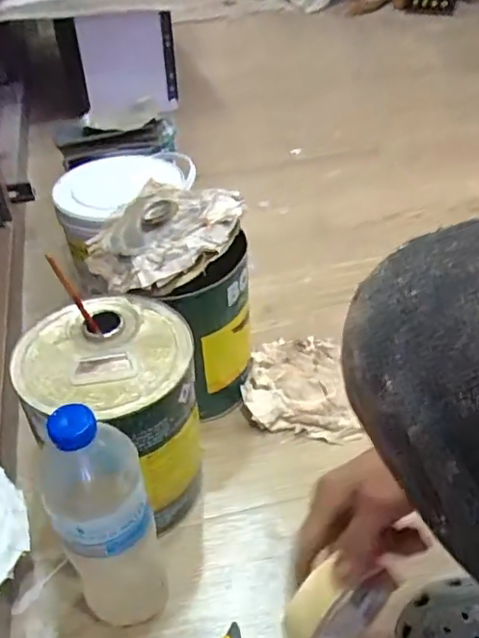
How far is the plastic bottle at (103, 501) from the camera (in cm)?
47.5
